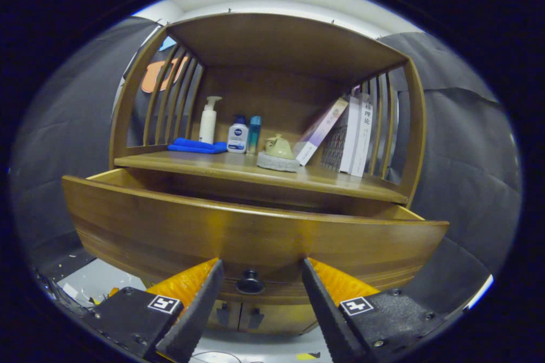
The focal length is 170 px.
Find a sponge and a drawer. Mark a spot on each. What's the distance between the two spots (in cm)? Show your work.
Sponge: at (268, 161), depth ≈ 27.1 cm
Drawer: at (160, 221), depth ≈ 12.7 cm
Gap in the image plane ≈ 12.6 cm
Depth gap = 27.1 - 12.7 = 14.4 cm
Total distance = √(gap in the image plane² + depth gap²) = √(12.6² + 14.4²) = 19.1 cm
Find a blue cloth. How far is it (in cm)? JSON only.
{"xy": [184, 145], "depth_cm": 40.7}
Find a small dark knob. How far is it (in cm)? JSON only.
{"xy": [249, 285], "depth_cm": 12.7}
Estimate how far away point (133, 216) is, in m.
0.13
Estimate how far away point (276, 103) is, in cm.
50.9
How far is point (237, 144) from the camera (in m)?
0.51
